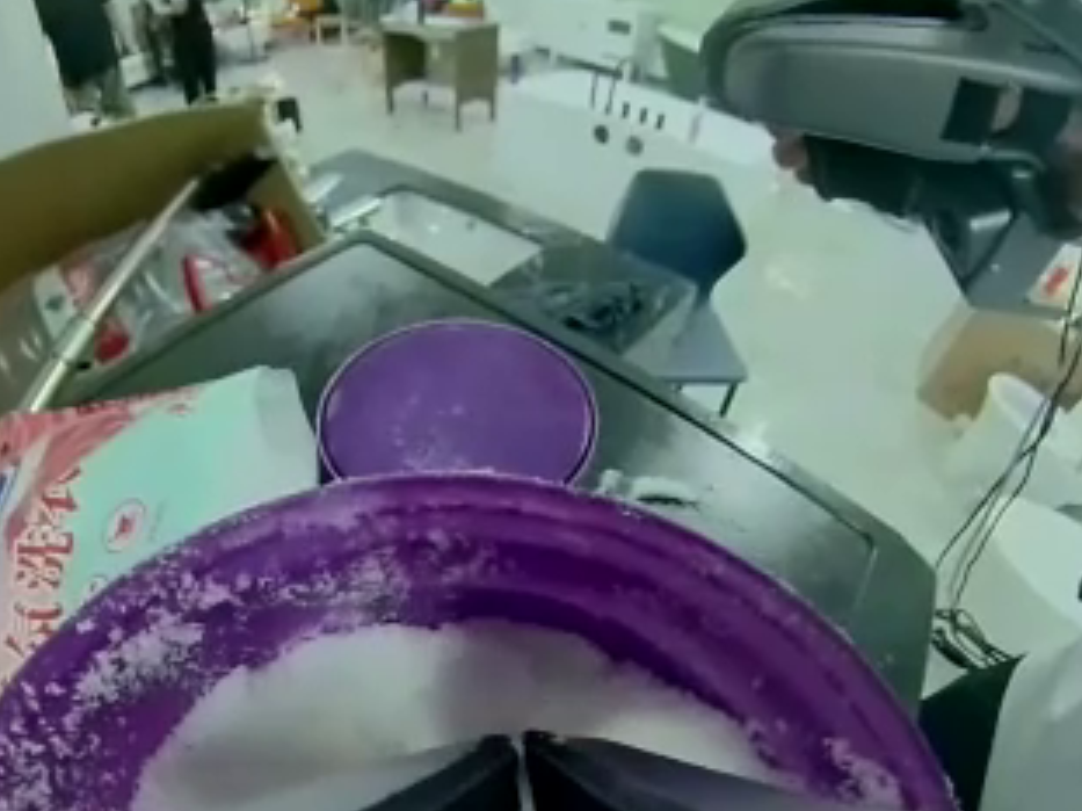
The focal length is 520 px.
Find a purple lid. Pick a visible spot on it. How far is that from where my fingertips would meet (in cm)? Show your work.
Where the fingertips would meet: at (541, 719), depth: about 11.0 cm
Purple lid: at (433, 395), depth: about 32.7 cm
Ahead = object depth - fingertip depth = 32.7 - 11.0 = 21.7 cm
Right of the fingertips: about -5.4 cm
Down from the fingertips: about -10.5 cm
Straight-line distance = sqrt(ahead^2 + right^2 + down^2) = sqrt(21.7^2 + (-5.4)^2 + (-10.5)^2) = 24.7 cm
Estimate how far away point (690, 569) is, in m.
0.095
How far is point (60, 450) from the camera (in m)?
0.215
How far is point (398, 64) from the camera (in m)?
3.515
